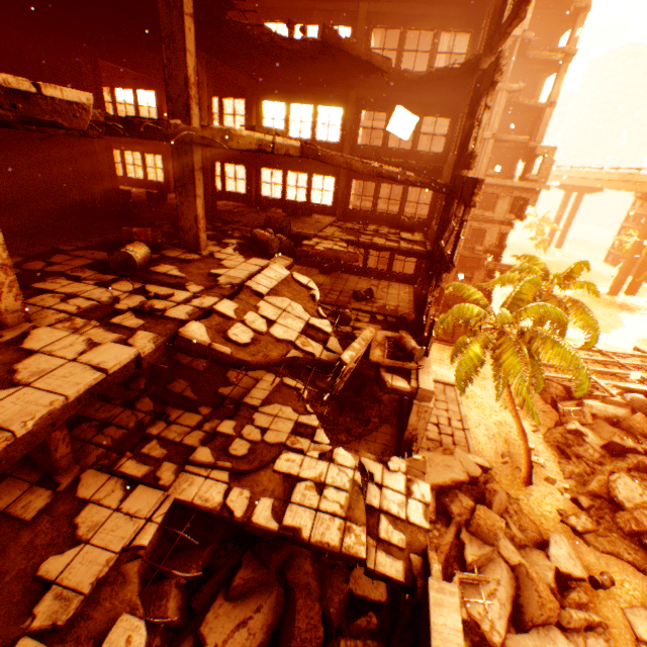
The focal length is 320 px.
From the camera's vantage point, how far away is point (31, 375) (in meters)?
3.88

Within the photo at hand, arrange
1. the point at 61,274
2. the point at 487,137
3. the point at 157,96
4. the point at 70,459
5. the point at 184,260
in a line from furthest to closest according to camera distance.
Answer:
the point at 487,137 > the point at 157,96 > the point at 184,260 > the point at 61,274 > the point at 70,459

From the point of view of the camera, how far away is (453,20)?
43.3 feet

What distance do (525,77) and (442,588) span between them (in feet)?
137

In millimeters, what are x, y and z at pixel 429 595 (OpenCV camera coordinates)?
(1591, 4102, 4871)

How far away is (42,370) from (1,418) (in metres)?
0.82

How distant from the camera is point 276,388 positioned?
9977 millimetres

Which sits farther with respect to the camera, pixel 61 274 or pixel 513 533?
pixel 513 533

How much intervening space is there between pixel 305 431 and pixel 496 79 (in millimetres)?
10234

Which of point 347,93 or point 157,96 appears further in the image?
point 157,96

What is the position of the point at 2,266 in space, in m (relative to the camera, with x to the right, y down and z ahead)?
(-4.45, -0.79, 4.49)

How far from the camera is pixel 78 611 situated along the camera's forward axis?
4.45m

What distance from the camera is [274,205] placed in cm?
1806

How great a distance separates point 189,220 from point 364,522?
8.26 m

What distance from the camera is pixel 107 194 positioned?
563 inches

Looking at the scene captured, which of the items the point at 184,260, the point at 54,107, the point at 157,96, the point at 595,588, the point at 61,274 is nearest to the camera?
the point at 54,107

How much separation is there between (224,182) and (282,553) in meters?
17.8

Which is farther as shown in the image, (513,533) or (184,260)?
(513,533)

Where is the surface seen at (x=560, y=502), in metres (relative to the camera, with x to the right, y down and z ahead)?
(12.69, 9.60, 17.31)

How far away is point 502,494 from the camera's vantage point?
15.6 metres

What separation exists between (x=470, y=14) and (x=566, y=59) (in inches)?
791

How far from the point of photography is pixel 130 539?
5.26m

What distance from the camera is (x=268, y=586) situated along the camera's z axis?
642 cm
